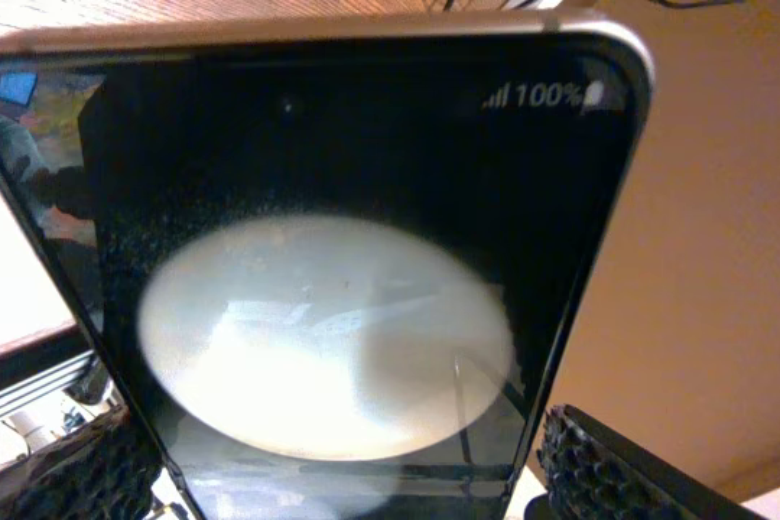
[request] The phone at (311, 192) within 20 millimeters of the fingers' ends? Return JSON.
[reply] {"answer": false}
